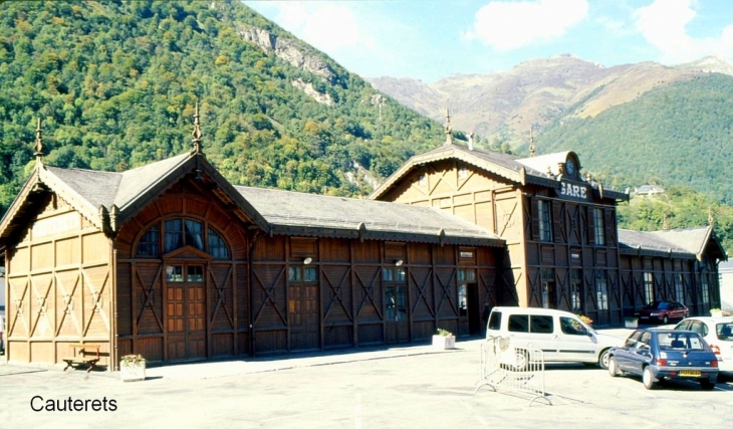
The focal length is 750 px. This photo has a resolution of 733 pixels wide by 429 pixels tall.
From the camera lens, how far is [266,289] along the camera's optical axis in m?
25.9

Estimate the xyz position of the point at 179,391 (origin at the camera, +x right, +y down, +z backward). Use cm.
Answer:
(-433, 409, -1739)

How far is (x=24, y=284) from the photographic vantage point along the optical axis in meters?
26.6

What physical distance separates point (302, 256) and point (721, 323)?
46.0 ft

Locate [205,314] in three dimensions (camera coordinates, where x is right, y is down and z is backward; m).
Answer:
(-5.15, 3.21, -24.00)

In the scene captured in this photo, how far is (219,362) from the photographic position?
77.4ft

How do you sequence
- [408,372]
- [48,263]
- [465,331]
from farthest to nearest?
[465,331] → [48,263] → [408,372]

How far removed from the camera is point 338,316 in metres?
28.2

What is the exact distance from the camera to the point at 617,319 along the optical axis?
41875 mm

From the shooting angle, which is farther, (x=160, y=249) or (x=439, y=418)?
(x=160, y=249)

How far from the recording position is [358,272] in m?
29.1

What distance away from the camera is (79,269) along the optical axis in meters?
23.2

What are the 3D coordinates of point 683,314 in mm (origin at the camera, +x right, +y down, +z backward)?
(18309, 5803, -43438)

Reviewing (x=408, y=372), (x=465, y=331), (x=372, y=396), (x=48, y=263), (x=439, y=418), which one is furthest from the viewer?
(x=465, y=331)

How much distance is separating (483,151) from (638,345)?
72.3ft

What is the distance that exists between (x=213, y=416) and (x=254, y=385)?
14.8 feet

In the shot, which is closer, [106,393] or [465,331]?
[106,393]

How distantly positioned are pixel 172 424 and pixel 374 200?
26738 mm

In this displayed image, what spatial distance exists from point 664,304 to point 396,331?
20.0 m

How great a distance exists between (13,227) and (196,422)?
16.7m

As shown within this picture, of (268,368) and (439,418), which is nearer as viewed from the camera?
(439,418)

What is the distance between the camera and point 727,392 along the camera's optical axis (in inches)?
667

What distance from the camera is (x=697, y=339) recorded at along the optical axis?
57.3 feet
